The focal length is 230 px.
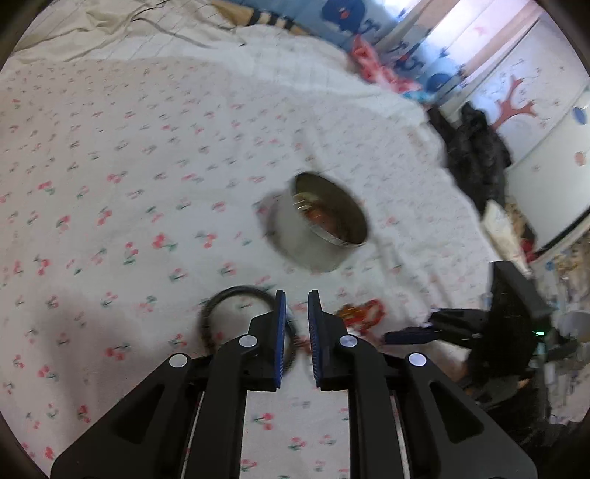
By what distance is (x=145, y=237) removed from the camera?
14.9 cm

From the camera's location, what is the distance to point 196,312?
14.5cm

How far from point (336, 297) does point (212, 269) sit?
118 millimetres

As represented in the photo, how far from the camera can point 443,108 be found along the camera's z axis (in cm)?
115.6

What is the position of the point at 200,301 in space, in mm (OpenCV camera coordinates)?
(-67, 44, 149)

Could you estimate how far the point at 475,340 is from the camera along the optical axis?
0.158m

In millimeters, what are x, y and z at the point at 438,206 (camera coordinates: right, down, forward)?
(358, -84, 473)

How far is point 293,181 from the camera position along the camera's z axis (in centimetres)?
20.9

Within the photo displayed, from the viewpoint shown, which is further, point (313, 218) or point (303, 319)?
point (313, 218)

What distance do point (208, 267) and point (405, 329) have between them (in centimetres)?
20.0

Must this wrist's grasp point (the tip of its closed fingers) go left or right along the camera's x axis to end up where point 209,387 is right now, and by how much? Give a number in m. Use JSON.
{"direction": "left", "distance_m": 0.025}

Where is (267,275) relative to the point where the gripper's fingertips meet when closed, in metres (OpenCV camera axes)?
(-0.022, -0.006, 0.056)

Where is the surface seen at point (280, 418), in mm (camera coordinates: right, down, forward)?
(-10, 131, 129)

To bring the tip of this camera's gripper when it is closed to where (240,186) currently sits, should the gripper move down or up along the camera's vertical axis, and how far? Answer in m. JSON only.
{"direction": "up", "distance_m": 0.090}

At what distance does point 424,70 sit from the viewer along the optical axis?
33.22 inches

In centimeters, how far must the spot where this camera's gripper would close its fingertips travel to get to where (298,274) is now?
7.6

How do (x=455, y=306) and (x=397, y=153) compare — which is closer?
(x=455, y=306)

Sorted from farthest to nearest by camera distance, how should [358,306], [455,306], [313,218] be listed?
[455,306] > [313,218] > [358,306]

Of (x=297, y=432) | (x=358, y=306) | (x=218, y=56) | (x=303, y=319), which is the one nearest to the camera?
(x=297, y=432)

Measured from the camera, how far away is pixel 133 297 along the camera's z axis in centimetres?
12.6

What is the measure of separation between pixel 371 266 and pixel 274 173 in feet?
0.533

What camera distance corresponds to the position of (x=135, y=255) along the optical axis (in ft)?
0.457

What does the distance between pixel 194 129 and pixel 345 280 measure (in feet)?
0.803

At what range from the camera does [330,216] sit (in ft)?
0.849

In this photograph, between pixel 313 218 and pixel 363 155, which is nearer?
pixel 313 218

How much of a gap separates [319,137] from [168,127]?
239 millimetres

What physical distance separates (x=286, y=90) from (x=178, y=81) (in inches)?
9.27
